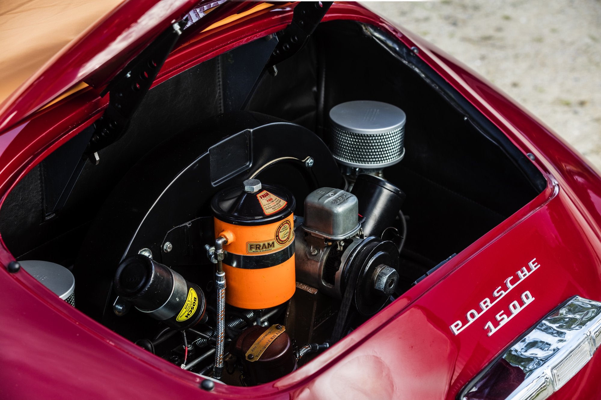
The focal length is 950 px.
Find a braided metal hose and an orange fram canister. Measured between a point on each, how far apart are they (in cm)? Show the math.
Braided metal hose: at (220, 308), depth ≈ 119.8 cm
Orange fram canister: at (256, 244), depth ≈ 123.5 cm
Difference across the image ≈ 9.1 cm
Depth difference = 123.5 - 119.8 = 3.7 cm
Straight-line distance = sqrt(difference across the image^2 + depth difference^2) = sqrt(9.1^2 + 3.7^2) = 9.8 cm
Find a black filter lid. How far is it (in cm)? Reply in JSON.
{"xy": [253, 203], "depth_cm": 123.9}
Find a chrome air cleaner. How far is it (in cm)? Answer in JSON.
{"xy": [367, 134], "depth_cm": 151.8}
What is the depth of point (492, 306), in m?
1.23
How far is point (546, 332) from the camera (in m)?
1.23
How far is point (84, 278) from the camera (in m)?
1.23
